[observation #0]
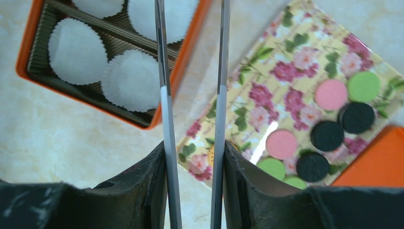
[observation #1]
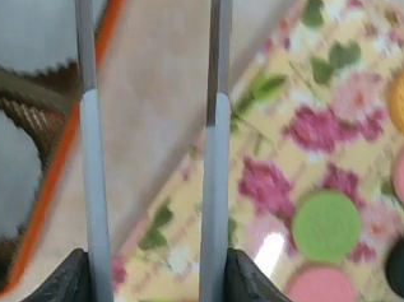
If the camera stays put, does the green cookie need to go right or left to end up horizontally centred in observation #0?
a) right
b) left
b
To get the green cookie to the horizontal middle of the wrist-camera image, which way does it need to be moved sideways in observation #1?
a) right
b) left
b
